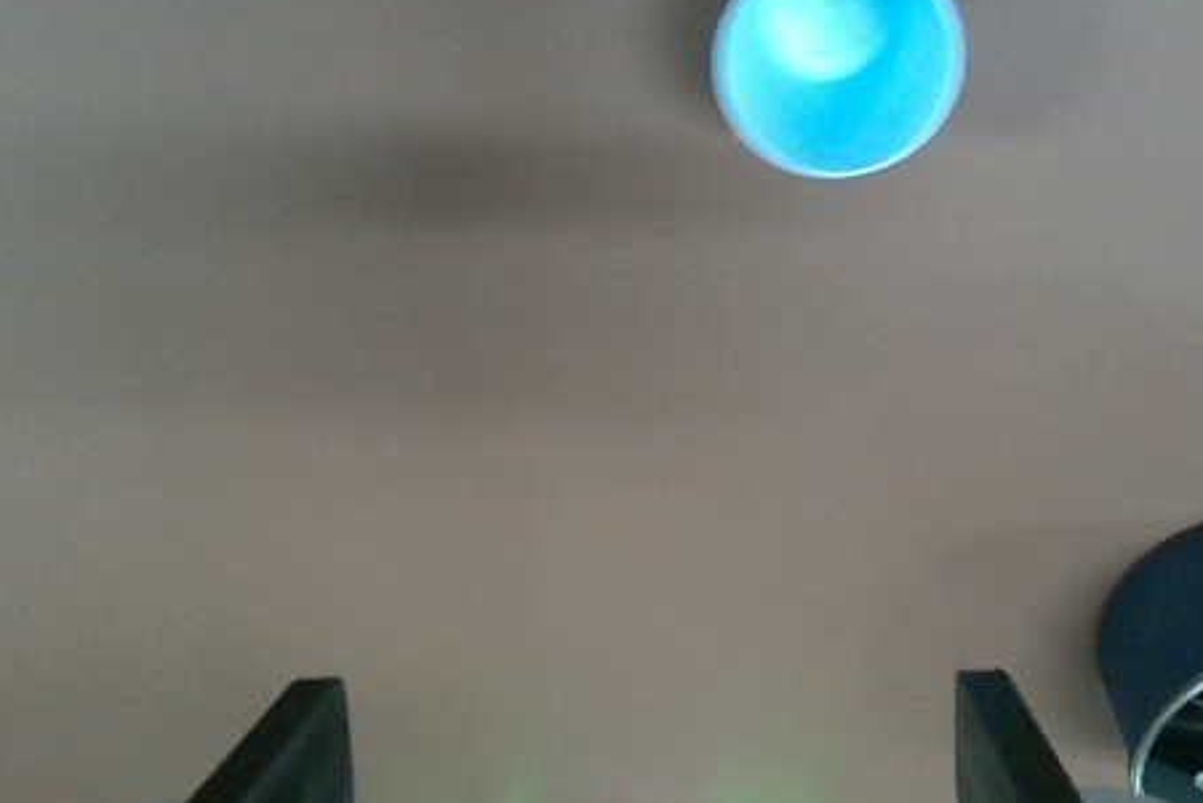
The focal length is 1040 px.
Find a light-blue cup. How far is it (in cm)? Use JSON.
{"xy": [838, 52], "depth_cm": 40.6}
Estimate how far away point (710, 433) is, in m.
0.50
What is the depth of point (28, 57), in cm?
42.1
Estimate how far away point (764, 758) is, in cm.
60.6
